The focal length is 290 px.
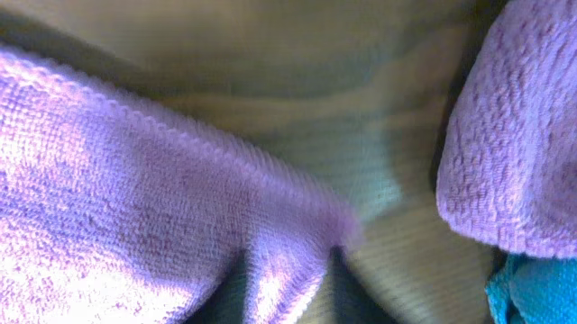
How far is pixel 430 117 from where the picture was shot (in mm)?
113

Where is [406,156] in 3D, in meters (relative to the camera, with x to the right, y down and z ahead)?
(0.047, -0.002, 0.114)

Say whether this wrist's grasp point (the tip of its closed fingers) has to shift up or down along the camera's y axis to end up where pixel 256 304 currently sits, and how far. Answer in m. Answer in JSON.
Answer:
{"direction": "down", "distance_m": 0.018}

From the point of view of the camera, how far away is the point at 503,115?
94 millimetres

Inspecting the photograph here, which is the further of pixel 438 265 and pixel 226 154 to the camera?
pixel 438 265

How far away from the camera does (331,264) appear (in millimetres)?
81

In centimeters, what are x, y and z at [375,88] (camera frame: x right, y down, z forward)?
(3.1, -2.5, 10.2)

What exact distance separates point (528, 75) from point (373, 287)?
0.098 metres

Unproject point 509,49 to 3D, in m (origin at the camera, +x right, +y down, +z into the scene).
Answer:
(0.071, -0.035, 0.092)

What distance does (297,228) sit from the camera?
0.102 metres

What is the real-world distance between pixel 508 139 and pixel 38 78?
13.5cm

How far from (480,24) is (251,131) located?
0.313ft

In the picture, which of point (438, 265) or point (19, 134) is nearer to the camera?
point (19, 134)

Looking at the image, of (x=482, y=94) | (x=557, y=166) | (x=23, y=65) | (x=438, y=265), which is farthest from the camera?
(x=438, y=265)

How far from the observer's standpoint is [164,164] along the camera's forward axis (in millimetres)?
82

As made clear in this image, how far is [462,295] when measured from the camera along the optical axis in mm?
151

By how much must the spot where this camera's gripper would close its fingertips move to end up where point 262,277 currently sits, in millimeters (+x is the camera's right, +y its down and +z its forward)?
(-8, 7, 8)

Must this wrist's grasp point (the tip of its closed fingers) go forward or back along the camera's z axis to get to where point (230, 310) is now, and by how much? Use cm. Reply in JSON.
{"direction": "back", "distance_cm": 2.4}

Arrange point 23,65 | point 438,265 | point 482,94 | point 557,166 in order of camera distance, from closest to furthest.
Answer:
1. point 23,65
2. point 482,94
3. point 557,166
4. point 438,265

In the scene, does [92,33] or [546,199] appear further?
[546,199]

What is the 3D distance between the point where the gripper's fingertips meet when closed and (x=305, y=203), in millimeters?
22

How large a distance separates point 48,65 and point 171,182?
0.133 ft

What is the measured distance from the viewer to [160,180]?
0.083m

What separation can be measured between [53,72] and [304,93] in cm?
6.6

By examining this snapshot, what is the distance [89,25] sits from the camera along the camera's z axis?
0.233ft

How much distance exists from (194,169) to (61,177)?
33mm

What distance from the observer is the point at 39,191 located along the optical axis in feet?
0.241
